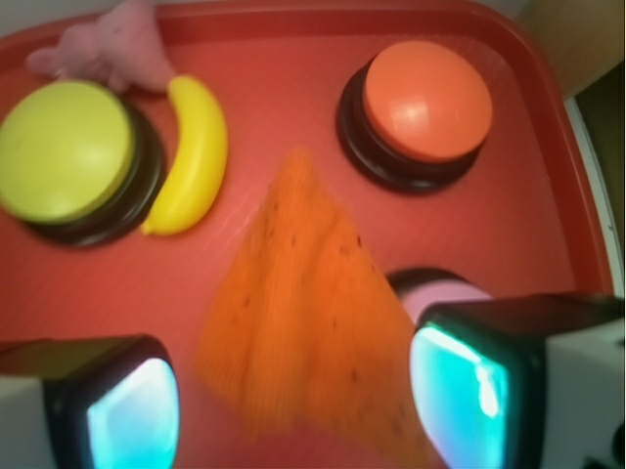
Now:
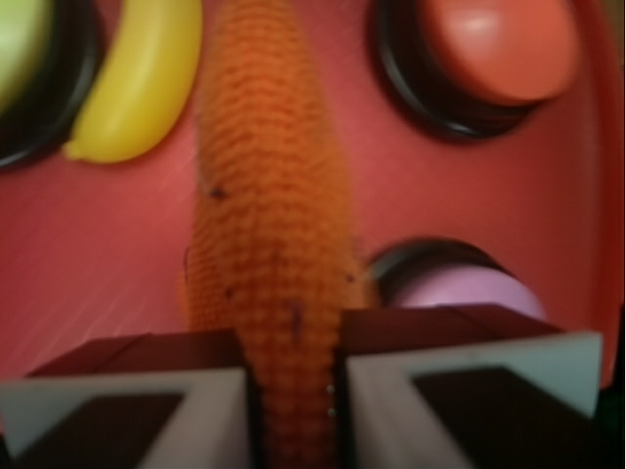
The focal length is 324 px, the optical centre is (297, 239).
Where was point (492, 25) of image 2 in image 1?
[422, 111]
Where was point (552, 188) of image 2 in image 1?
[512, 219]
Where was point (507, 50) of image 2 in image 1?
[434, 127]
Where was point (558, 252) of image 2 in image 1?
[529, 271]
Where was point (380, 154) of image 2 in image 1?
[362, 210]
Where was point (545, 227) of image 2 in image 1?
[512, 251]
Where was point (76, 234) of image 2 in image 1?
[146, 287]
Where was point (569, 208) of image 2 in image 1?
[532, 234]
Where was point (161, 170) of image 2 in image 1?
[205, 237]
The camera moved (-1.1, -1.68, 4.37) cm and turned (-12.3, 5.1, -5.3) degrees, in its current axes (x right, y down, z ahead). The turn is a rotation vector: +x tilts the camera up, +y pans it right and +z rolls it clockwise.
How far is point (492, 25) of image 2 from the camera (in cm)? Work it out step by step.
In image 1: (422, 111)
Lens distortion: too large to triangulate
Depth by eye ≈ 9.9 cm
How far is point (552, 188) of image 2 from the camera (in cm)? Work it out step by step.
In image 1: (512, 219)
Lens distortion: too large to triangulate
Depth by eye ≈ 15.4 cm
